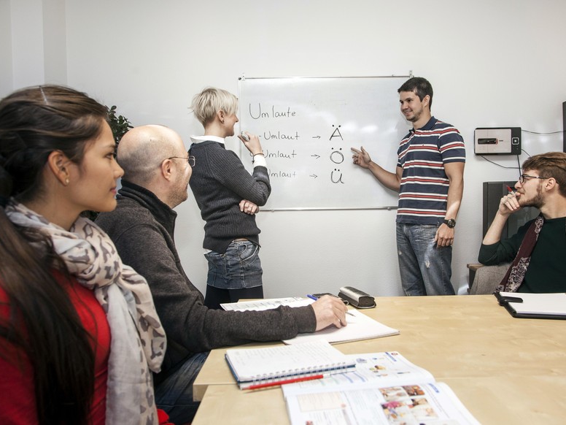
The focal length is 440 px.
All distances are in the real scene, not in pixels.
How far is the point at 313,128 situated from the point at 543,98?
1686 millimetres

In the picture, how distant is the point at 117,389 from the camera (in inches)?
35.8

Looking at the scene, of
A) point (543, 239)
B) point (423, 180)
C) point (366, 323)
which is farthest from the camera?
point (423, 180)

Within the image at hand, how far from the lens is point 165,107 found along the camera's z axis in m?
3.18

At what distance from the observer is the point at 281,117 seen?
315cm

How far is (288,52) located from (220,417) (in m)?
2.80

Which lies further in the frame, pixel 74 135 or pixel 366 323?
pixel 366 323

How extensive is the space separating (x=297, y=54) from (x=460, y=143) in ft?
4.29

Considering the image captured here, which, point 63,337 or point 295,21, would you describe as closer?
point 63,337

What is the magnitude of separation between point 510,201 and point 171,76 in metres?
2.38

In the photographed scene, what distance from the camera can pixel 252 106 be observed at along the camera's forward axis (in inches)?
124

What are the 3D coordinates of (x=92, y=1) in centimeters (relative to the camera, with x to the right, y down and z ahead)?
(-136, -151, 315)

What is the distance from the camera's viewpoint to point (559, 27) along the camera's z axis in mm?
3132

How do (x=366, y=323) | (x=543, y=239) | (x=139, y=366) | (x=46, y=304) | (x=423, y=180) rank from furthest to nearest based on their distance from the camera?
1. (x=423, y=180)
2. (x=543, y=239)
3. (x=366, y=323)
4. (x=139, y=366)
5. (x=46, y=304)

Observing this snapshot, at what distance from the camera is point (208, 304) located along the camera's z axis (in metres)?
2.26

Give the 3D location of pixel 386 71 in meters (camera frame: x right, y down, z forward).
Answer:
(0.75, -1.02, 3.15)

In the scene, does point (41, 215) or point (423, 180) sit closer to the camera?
point (41, 215)

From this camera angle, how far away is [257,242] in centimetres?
225

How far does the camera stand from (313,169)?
10.4 ft

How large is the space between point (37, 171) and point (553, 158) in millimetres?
2095

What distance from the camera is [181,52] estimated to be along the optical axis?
10.4ft

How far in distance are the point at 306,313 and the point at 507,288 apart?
1.26 m

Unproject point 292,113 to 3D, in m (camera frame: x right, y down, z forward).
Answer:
(0.07, -0.71, 3.16)
